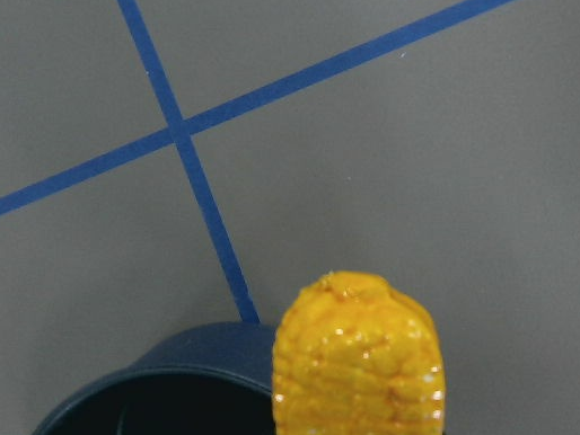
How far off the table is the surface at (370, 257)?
about 0.0 cm

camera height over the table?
about 29.0 cm

